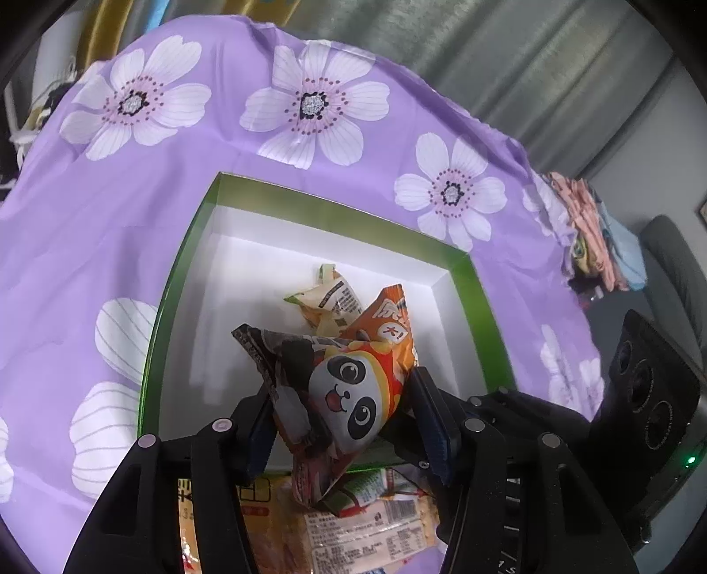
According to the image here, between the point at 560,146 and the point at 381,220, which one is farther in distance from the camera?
the point at 560,146

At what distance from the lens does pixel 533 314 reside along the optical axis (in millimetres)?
468

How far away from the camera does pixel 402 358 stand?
0.112 meters

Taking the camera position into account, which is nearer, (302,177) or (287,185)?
(287,185)

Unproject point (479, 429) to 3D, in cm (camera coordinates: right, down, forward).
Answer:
(4.1, 4.0, 7.2)

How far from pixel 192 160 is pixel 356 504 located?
0.380m

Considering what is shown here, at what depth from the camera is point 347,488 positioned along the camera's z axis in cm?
12.8

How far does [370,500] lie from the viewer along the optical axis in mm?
125

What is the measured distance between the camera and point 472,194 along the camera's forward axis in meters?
0.474

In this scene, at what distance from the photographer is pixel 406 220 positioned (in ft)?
1.375

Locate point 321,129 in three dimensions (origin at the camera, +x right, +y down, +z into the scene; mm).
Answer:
(-47, -269, 361)

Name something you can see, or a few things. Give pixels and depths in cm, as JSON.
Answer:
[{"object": "purple cloth", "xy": [176, 180], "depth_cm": 23.4}, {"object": "open box", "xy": [336, 212], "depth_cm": 23.0}, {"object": "panda-printed snack packet", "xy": [340, 389], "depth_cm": 8.7}]

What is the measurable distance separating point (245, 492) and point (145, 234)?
218mm

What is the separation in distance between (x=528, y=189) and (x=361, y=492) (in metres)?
0.633

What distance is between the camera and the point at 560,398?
37.3cm

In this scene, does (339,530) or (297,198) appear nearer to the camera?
(339,530)

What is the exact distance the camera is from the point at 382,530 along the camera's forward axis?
132 millimetres

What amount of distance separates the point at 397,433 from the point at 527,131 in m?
1.208
